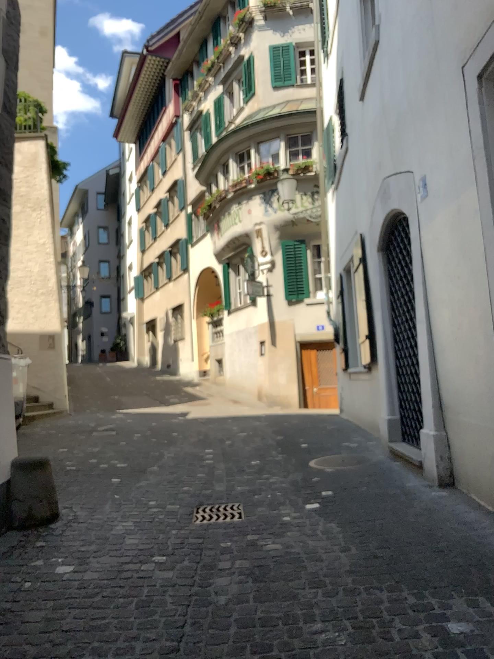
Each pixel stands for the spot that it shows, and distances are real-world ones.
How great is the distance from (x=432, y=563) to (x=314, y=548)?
683 mm

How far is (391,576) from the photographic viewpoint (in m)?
2.81

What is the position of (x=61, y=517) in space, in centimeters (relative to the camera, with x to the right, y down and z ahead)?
(-137, 139, 408)

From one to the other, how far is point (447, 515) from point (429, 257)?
190 cm

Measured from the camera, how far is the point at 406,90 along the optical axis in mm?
4707

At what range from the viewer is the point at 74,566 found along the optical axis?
3.17 m

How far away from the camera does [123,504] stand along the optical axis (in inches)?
173

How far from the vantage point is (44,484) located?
160 inches

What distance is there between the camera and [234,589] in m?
2.80

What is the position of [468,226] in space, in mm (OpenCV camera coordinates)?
(1410, -647, 3555)

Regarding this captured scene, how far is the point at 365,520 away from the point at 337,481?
1.11 meters

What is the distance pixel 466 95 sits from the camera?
11.3ft

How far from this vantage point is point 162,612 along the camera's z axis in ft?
8.54

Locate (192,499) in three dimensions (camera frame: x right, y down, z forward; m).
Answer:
(-0.45, 1.39, 4.49)

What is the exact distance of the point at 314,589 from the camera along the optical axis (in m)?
2.74
